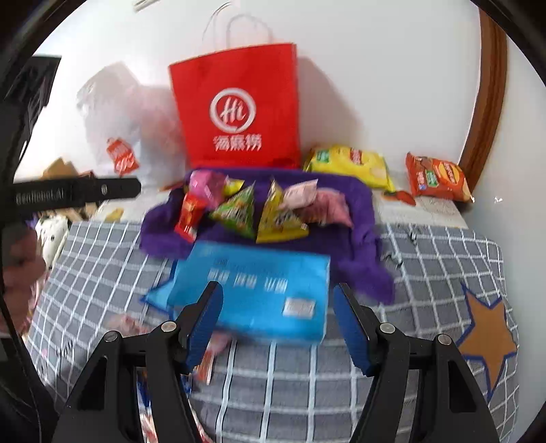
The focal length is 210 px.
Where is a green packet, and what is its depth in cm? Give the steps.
Position in the image: (235, 214)
Opposite edges: (211, 212), (253, 210)
Apparent size = √((253 - 211)² + (212 - 210)²) = 42 px
Real size ≈ 6.2 cm
Distance from the camera = focal length · real size / apparent size = 210 · 6.2 / 42 = 31.0 cm
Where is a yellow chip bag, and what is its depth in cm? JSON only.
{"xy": [344, 160], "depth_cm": 39.0}
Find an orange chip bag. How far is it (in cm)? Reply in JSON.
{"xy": [433, 177], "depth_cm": 36.4}
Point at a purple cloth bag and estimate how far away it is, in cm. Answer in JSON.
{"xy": [353, 249], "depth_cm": 26.4}
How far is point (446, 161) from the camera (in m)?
0.378
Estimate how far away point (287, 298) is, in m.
0.179
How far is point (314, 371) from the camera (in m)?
0.177
